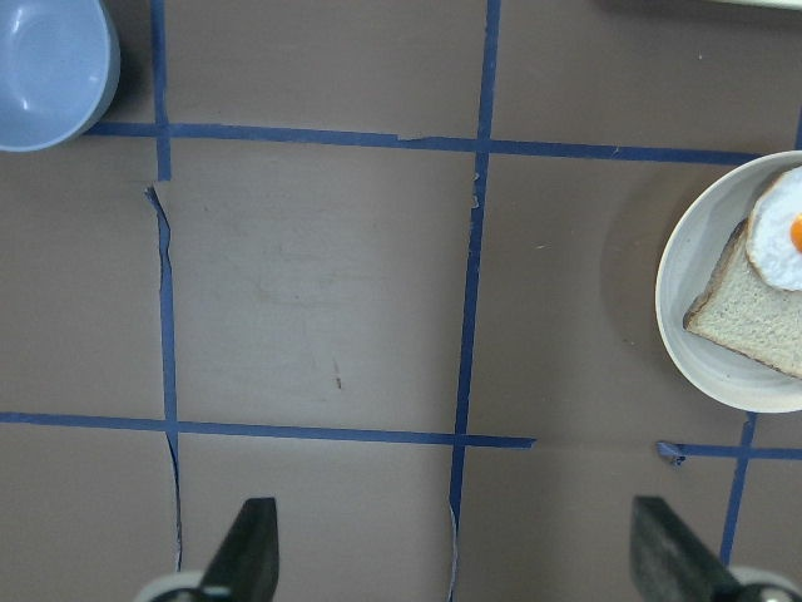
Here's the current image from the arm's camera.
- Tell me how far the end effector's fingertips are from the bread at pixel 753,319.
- approximately 38.6 centimetres
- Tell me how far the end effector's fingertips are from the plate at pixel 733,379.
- approximately 39.7 centimetres
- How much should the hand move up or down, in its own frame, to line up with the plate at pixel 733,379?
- 3.8 centimetres down
